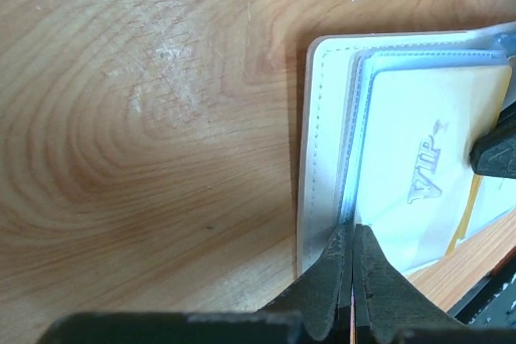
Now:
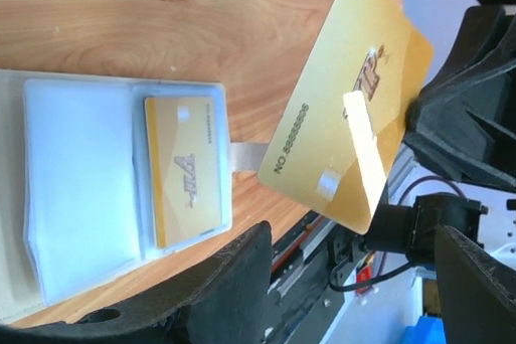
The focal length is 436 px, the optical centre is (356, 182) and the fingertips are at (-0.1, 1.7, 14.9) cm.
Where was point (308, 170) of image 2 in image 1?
out of view
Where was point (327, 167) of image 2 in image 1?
out of view
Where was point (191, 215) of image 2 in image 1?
[498, 196]
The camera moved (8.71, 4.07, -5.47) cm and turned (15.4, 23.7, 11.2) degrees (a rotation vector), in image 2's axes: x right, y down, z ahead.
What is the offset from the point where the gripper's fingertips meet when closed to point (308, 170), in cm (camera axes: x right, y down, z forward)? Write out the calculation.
Match in image 1: out of view, so can't triangulate
Estimated depth ~ 14.6 cm
Right of the camera = (x - centre x) * depth / focal length = (308 - 356) * 14.6 / 436 = -1.6 cm
Down from the camera = (y - centre y) * depth / focal length = (170 - 182) * 14.6 / 436 = -0.4 cm
From the fingertips = (right, down, depth) - fingertips = (-1.6, -0.4, 14.6) - (-0.1, 1.7, 14.9) = (-1.5, -2.1, -0.3) cm
Between the fingers? maybe
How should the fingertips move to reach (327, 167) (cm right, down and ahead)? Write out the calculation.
Match in image 1: out of view, so can't triangulate
Estimated depth ~ 15.1 cm
Right of the camera = (x - centre x) * depth / focal length = (327 - 356) * 15.1 / 436 = -1.0 cm
Down from the camera = (y - centre y) * depth / focal length = (167 - 182) * 15.1 / 436 = -0.5 cm
From the fingertips = (right, down, depth) - fingertips = (-1.0, -0.5, 15.1) - (-0.1, 1.7, 14.9) = (-0.9, -2.2, 0.2) cm
Between the fingers? no
